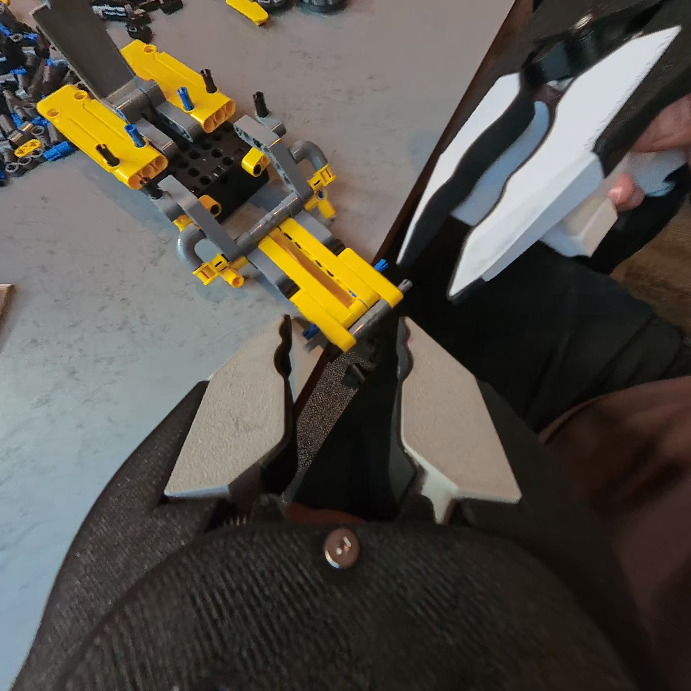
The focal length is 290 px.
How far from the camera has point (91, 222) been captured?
0.169 meters

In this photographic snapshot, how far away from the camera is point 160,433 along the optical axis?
2.93 inches

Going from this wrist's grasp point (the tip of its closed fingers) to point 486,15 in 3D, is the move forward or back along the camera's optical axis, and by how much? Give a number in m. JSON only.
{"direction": "forward", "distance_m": 0.072}

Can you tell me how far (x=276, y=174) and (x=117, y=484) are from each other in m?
0.179

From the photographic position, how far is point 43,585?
0.394 ft

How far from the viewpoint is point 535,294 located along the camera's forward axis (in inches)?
10.39

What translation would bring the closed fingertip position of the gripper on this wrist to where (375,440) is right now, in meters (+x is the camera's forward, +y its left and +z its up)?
(0.077, -0.024, -0.090)

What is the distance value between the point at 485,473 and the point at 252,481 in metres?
0.053

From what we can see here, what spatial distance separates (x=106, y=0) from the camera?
0.213 m

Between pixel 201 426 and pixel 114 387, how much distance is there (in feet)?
0.333

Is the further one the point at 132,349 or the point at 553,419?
the point at 553,419

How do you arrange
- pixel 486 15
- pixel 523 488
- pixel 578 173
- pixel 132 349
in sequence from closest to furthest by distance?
pixel 523 488 → pixel 578 173 → pixel 132 349 → pixel 486 15

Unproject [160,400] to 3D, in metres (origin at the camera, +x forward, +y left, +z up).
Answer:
(0.142, 0.091, -0.027)

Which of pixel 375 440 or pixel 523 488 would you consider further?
pixel 375 440

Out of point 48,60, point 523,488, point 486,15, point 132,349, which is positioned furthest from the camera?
point 486,15

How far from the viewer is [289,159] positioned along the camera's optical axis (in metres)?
0.142

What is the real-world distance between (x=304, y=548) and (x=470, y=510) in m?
0.034

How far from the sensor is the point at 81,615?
45 millimetres

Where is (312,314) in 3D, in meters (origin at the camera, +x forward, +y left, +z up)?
(0.139, 0.016, 0.015)

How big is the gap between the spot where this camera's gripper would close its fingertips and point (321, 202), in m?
0.066

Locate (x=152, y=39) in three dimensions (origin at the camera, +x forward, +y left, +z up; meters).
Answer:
(0.212, 0.141, 0.223)

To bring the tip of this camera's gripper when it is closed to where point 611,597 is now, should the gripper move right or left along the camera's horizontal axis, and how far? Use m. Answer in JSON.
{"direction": "right", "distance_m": 0.044}

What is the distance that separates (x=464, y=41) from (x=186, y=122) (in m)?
0.215

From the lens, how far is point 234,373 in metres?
0.095

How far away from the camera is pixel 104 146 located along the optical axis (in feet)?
0.431

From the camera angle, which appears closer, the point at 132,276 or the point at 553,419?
the point at 132,276

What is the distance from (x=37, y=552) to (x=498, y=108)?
0.286 metres
